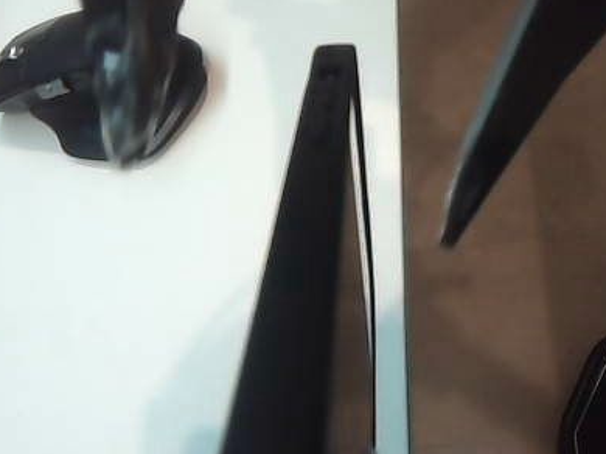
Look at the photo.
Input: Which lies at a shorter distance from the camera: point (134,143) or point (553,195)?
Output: Point (134,143).
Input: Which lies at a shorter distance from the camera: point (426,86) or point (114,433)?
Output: Point (114,433).
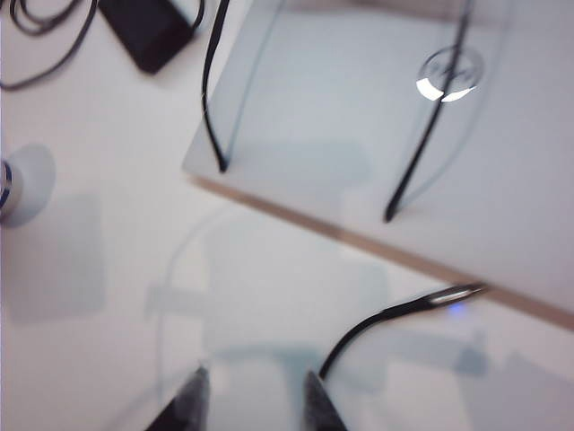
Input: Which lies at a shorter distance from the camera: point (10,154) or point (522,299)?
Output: Point (522,299).
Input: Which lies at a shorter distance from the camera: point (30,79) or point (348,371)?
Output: Point (348,371).
